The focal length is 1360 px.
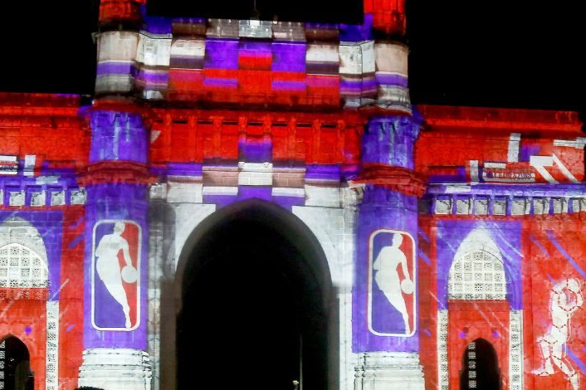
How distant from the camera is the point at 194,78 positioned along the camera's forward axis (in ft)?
135

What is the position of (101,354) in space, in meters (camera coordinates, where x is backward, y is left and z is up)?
(-38.17, 5.39, -4.50)

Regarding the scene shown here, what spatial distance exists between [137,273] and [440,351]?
382 inches

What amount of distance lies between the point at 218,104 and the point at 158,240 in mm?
4406

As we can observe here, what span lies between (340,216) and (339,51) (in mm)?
5131

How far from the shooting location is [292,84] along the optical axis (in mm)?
41482

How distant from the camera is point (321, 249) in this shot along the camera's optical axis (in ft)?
134

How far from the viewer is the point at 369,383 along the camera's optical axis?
3874cm

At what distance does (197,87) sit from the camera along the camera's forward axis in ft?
134

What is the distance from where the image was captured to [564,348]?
1653 inches

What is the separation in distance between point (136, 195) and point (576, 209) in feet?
45.9

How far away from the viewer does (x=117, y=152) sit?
129 ft

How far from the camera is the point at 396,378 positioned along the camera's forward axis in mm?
38783

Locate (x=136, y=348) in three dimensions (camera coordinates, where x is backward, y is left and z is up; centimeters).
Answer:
(-3840, 444, -436)

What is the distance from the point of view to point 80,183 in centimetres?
4002

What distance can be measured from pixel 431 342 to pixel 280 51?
9.99 m

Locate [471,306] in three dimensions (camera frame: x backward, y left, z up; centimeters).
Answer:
(-4210, -551, -345)

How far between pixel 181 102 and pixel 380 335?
905 centimetres
